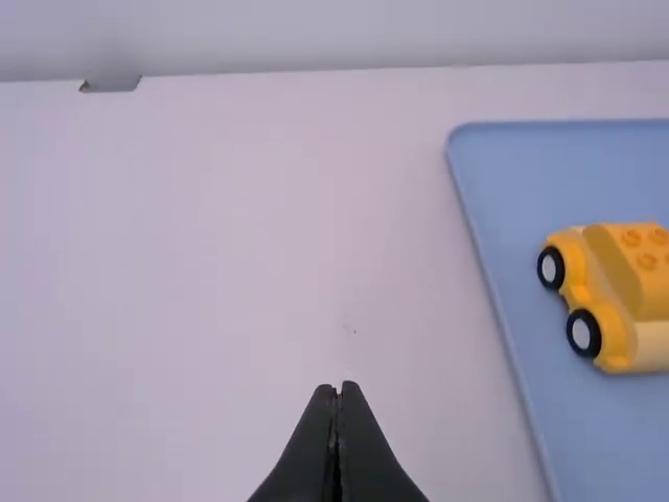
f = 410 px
closer to camera (point [409, 290] vs point [71, 53]) ... Point [409, 290]
depth at point [436, 155] ... 375 millimeters
point-to-point distance point [409, 290]–point [436, 155] ... 155 millimeters
point [549, 317] observed depth ... 260 millimeters
Distance (point [362, 364], point [71, 53]) ... 507 millimeters
depth to point [283, 256] ... 302 millimeters
